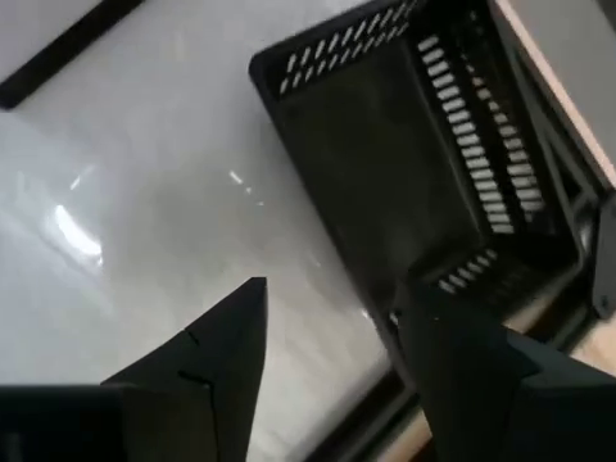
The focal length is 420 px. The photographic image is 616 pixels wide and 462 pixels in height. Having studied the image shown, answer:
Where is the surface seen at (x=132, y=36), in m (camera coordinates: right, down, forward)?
(-0.083, -0.092, 0.197)

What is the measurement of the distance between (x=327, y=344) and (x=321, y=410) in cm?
3.9

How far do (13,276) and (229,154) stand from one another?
116 mm

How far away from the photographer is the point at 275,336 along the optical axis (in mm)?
230

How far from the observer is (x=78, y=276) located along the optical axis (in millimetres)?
201

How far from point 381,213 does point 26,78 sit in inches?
7.34

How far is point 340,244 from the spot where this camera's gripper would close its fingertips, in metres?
0.120

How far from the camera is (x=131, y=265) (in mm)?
206

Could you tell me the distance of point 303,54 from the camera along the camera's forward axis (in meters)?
0.177

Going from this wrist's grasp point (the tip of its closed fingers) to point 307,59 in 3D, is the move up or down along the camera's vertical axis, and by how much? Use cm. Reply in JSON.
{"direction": "up", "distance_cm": 9.5}

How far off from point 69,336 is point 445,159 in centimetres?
22.3

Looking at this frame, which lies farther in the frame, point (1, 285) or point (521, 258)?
point (521, 258)

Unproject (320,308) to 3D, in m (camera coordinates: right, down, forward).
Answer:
(0.007, 0.044, 0.236)

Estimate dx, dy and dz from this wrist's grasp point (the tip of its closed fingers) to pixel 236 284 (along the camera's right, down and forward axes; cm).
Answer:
(-4.8, 1.0, 11.3)

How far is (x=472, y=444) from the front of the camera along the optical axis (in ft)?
0.239

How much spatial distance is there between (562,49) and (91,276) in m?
0.319

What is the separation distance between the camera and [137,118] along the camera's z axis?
20.1cm

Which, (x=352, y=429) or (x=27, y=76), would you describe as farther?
(x=352, y=429)

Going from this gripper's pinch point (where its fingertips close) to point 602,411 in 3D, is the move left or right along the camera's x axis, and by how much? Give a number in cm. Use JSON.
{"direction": "right", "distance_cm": 2.3}

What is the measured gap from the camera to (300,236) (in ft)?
0.751

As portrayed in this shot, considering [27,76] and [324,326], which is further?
[324,326]

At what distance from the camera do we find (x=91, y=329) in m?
0.204

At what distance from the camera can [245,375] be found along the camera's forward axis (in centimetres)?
7.7

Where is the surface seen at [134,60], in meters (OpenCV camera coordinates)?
(-0.083, -0.081, 0.198)

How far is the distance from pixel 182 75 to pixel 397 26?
0.112 metres
